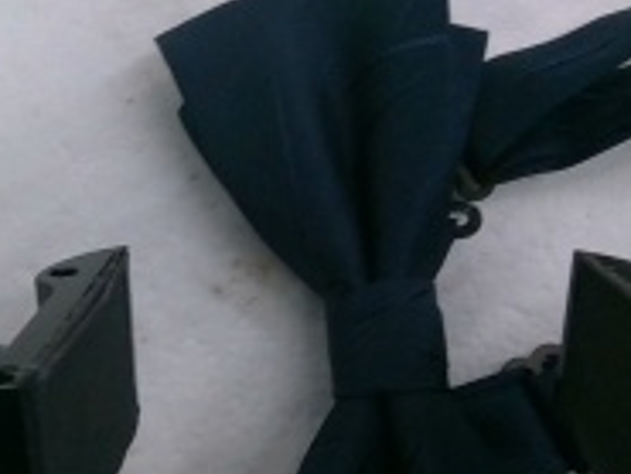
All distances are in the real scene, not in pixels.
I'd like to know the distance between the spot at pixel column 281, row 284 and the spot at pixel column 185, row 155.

2.8 cm

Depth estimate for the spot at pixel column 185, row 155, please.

12.7 cm

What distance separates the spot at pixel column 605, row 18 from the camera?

11.1 cm

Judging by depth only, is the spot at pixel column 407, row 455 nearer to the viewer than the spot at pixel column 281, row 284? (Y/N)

Y

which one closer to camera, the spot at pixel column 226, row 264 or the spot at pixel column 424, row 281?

the spot at pixel column 424, row 281

